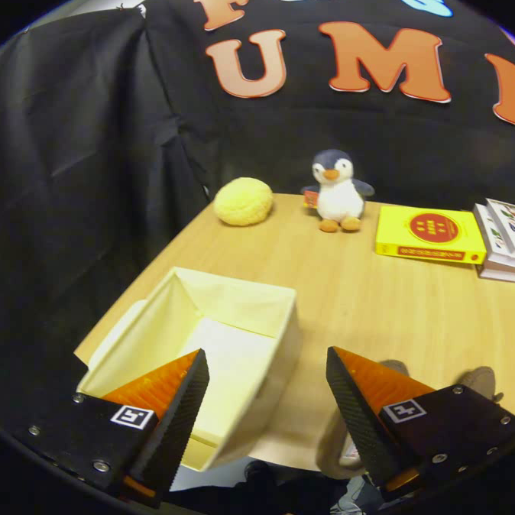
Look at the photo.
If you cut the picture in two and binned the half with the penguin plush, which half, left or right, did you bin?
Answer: right
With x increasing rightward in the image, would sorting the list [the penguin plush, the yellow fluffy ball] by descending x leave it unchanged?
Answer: yes
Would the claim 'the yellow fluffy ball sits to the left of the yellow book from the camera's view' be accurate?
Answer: yes
